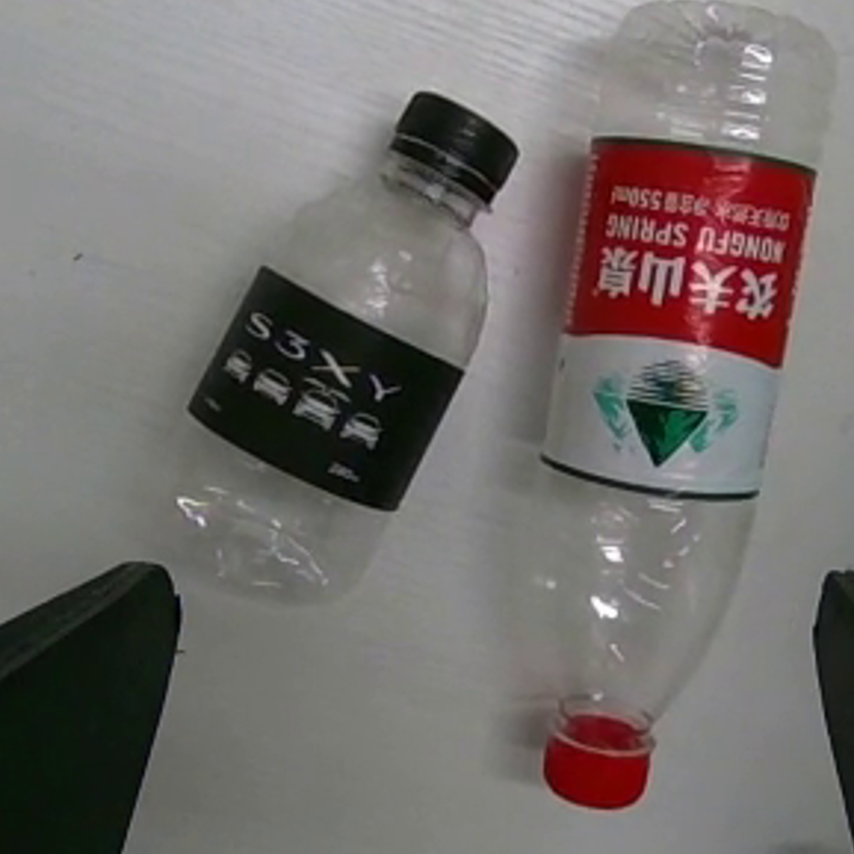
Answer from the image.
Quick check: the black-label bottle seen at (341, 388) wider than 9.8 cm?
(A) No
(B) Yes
A
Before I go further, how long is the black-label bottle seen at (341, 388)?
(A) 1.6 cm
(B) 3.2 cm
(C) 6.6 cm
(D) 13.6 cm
D
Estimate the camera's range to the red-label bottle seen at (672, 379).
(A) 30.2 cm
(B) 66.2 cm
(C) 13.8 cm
A
